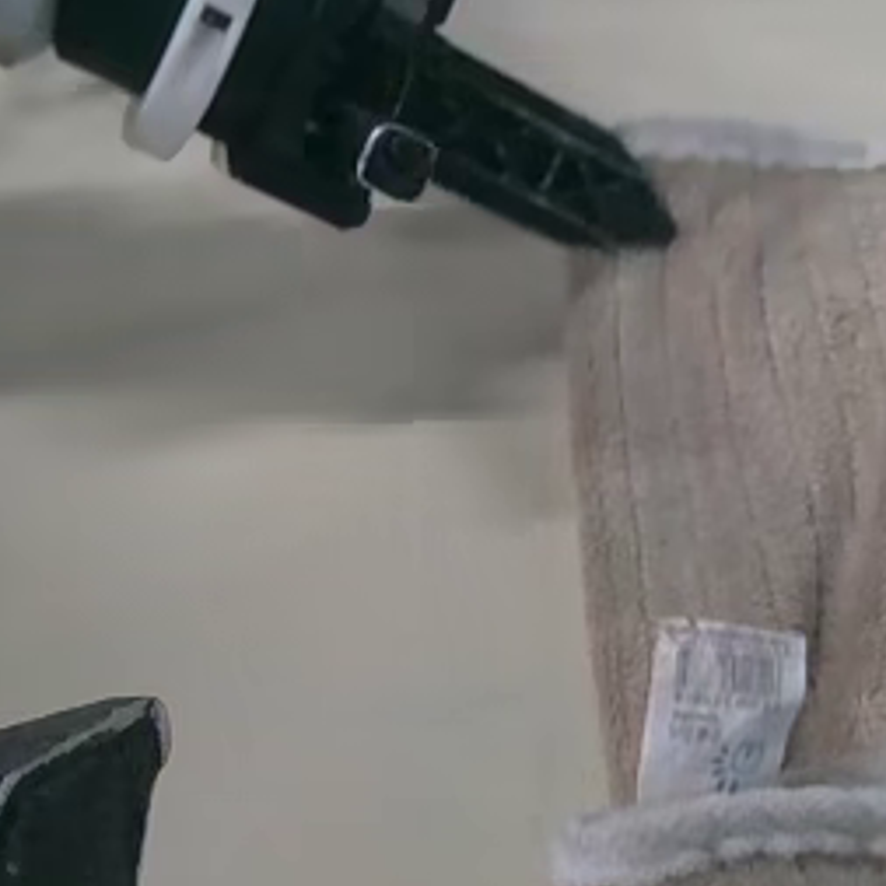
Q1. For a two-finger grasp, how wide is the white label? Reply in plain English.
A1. Around 1.0in across.

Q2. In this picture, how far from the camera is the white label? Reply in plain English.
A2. I'd estimate 10.0in.

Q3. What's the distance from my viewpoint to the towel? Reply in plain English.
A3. Looks like 11.5in.

